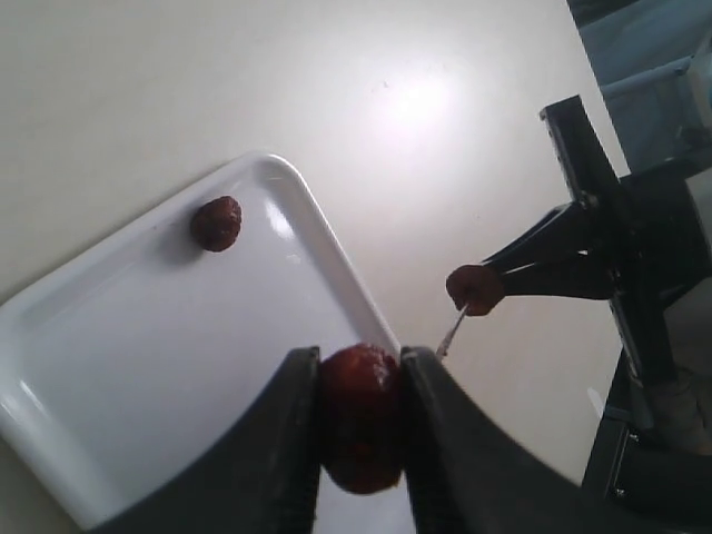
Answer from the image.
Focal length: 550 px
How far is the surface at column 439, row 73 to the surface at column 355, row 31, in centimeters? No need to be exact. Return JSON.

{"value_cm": 11}

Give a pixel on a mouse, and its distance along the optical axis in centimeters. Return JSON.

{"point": null, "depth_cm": null}

